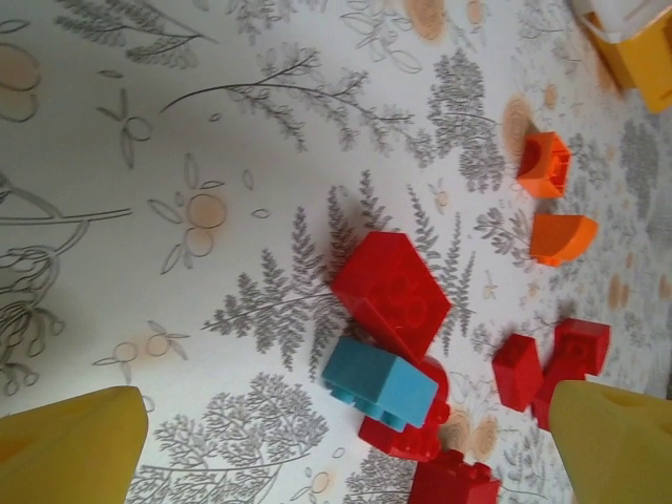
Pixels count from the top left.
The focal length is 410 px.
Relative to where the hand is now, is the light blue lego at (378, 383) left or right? right
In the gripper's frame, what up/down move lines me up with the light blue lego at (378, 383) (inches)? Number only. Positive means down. 1.4
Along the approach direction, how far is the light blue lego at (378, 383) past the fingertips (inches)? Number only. 1.7
